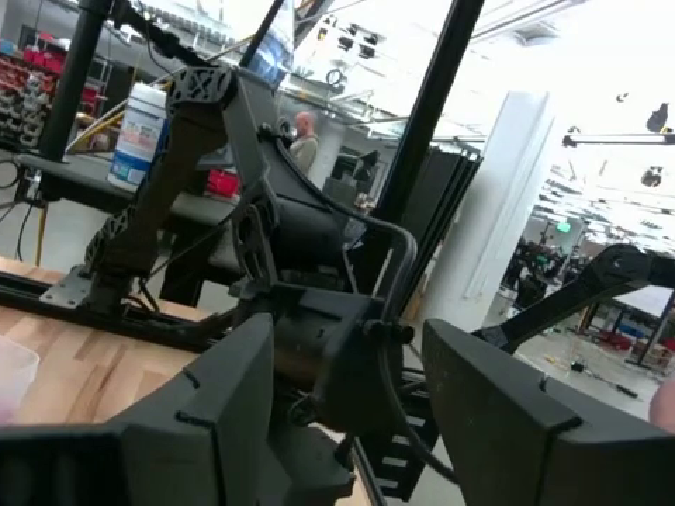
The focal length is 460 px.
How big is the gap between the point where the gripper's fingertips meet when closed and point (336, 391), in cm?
14.2

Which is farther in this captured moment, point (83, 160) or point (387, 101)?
point (387, 101)

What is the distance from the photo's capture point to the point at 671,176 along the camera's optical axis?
4.527m

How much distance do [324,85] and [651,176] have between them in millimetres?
3441

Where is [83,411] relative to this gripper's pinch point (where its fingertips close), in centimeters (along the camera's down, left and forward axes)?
(14.6, 27.1, 35.0)

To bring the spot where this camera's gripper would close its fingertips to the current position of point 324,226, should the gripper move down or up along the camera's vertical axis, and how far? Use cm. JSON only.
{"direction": "up", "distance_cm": 3.8}

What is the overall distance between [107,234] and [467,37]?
0.569 meters

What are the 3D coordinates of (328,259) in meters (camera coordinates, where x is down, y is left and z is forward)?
(0.004, 0.007, 0.320)

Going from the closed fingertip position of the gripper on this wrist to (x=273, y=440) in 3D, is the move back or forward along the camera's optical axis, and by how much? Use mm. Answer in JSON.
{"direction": "forward", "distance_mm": 163}

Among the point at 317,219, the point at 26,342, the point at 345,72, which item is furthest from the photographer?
the point at 345,72

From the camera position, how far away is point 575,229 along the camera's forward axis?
4.924 metres

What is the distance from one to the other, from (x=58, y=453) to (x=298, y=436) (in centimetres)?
26.6

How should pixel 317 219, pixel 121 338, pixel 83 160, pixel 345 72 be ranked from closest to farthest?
1. pixel 317 219
2. pixel 121 338
3. pixel 83 160
4. pixel 345 72

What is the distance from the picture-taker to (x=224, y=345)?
8.6 cm

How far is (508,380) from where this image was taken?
7.5cm

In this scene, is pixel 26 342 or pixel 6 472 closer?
pixel 6 472

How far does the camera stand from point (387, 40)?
485.6 centimetres

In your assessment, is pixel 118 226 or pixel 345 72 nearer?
pixel 118 226

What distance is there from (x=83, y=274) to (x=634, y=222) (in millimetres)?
5284

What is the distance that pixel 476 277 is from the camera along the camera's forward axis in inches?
146.29

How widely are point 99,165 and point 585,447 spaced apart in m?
1.151

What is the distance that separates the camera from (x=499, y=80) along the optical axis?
416.2 cm

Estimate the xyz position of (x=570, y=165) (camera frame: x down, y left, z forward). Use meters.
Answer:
(-0.922, -2.433, 4.905)

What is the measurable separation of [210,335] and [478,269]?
10.810 ft

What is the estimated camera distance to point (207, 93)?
1.406 ft

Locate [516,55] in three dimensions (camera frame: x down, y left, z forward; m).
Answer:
(-1.735, -1.567, 4.084)

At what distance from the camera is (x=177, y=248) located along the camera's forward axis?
3.182 feet
